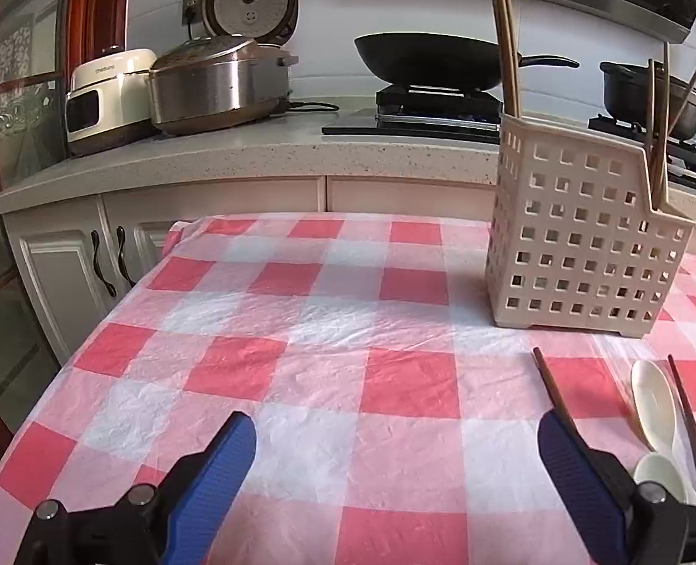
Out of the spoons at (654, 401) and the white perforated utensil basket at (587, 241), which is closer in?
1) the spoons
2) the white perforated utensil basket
1)

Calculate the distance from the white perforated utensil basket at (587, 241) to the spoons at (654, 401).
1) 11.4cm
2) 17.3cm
1)

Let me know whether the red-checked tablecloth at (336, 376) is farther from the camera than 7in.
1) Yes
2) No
1)

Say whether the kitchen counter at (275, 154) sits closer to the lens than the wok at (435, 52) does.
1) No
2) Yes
2)

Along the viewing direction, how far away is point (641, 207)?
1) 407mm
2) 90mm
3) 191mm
3)

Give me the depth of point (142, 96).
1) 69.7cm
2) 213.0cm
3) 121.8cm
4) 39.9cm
1)

